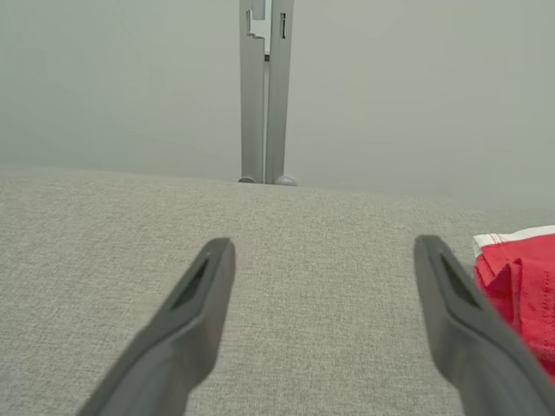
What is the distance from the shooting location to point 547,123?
0.679m

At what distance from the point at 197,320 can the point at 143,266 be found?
0.248 meters

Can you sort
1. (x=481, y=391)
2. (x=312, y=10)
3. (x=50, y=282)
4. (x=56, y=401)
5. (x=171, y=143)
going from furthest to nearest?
(x=171, y=143) > (x=312, y=10) > (x=50, y=282) > (x=56, y=401) > (x=481, y=391)

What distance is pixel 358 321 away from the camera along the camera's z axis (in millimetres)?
281

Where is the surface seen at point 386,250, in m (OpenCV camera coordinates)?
(0.088, 0.034, 0.357)

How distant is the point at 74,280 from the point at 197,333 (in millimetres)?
251

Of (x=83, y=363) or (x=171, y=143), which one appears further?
(x=171, y=143)

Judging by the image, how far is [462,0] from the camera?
2.035 feet

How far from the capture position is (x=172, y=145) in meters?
0.768

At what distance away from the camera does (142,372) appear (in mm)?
74

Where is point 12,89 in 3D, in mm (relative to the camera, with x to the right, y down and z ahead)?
(-433, -194, 754)

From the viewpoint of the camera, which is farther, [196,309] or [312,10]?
[312,10]

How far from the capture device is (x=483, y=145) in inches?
27.90

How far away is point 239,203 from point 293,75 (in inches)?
13.73

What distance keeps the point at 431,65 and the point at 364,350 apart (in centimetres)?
53.5

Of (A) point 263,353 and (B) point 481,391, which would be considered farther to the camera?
(A) point 263,353

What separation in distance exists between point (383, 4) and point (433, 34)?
85mm

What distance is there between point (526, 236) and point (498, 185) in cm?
47.8

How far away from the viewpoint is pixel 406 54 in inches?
26.13

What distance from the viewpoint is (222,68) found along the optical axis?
704 millimetres

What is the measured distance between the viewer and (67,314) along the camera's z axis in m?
0.276

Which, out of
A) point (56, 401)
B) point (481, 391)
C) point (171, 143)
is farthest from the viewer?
point (171, 143)

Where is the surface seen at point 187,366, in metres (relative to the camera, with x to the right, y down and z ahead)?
(-0.016, 0.029, 0.082)
